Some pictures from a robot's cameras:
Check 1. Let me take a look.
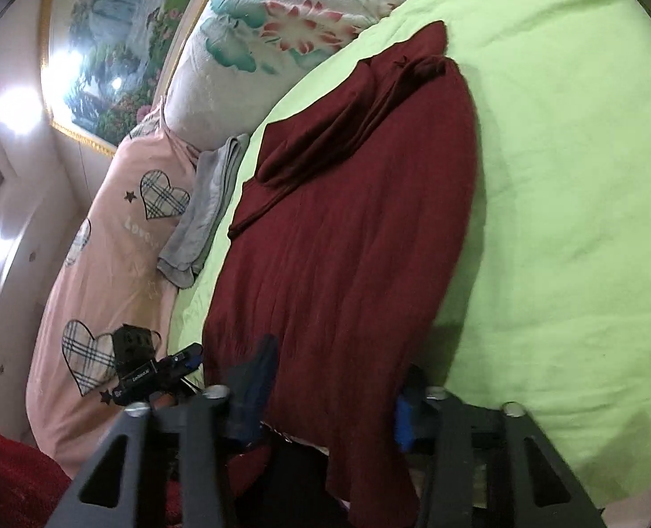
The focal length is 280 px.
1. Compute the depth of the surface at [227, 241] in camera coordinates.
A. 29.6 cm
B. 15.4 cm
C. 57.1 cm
C. 57.1 cm
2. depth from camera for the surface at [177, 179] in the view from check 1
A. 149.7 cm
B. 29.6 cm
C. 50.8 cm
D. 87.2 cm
D. 87.2 cm
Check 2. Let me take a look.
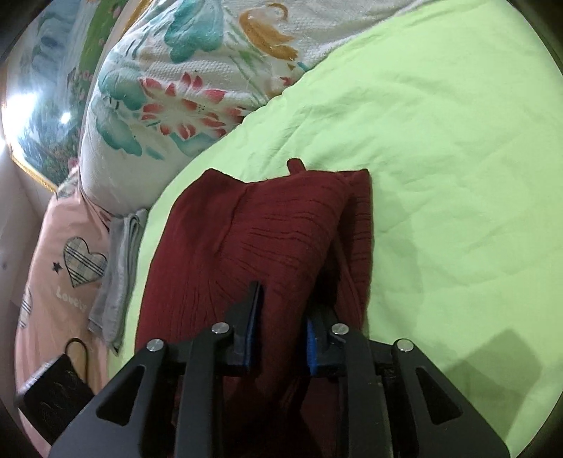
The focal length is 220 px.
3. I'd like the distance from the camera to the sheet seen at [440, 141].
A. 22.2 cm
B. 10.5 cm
B. 10.5 cm
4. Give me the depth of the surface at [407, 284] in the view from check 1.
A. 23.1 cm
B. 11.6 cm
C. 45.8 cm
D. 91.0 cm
B. 11.6 cm
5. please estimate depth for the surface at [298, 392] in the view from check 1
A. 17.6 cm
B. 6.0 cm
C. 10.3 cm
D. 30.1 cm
A. 17.6 cm
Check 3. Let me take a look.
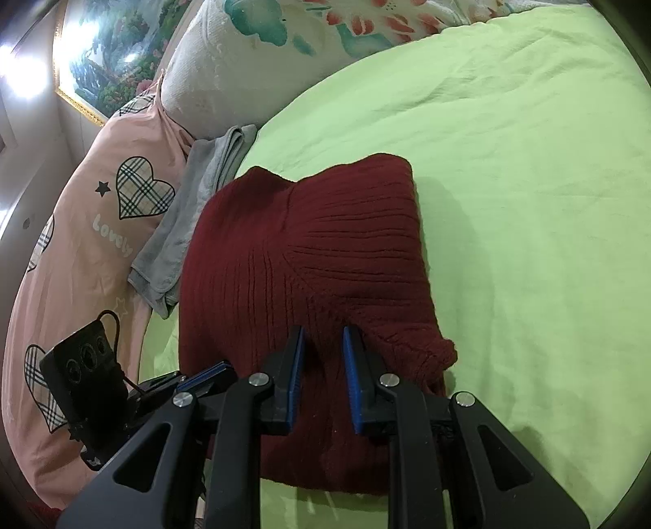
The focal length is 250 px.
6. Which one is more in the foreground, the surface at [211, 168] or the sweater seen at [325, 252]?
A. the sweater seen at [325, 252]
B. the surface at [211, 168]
A. the sweater seen at [325, 252]
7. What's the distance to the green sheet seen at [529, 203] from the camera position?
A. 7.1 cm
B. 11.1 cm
B. 11.1 cm
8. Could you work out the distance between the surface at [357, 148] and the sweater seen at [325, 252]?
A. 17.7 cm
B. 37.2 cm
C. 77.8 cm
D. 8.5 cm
A. 17.7 cm
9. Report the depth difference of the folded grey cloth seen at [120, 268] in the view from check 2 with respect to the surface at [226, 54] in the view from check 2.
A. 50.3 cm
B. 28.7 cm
B. 28.7 cm
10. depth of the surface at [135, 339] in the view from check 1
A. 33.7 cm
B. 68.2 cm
A. 33.7 cm
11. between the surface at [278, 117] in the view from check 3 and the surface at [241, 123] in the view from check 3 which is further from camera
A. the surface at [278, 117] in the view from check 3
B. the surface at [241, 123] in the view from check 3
B. the surface at [241, 123] in the view from check 3
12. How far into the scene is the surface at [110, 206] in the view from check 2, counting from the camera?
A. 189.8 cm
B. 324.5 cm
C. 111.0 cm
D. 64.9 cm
D. 64.9 cm
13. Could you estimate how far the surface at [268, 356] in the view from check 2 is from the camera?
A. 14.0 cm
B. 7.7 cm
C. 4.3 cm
B. 7.7 cm
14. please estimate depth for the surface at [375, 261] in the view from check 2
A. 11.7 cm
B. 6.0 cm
A. 11.7 cm
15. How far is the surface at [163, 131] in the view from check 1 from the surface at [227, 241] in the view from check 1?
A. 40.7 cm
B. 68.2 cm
B. 68.2 cm
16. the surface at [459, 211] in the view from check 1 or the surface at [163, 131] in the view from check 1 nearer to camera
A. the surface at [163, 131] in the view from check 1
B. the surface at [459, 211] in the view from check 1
B. the surface at [459, 211] in the view from check 1
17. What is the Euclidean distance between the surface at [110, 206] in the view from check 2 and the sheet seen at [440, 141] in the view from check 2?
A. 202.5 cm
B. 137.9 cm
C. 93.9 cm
C. 93.9 cm
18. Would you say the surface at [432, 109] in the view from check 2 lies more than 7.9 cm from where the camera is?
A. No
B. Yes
B. Yes
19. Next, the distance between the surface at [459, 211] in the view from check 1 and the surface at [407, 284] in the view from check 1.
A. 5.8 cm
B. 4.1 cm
B. 4.1 cm
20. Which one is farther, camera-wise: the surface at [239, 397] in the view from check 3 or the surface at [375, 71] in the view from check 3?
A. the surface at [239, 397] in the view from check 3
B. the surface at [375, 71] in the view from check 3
B. the surface at [375, 71] in the view from check 3
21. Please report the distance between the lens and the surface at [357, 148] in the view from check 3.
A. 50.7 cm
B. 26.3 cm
B. 26.3 cm
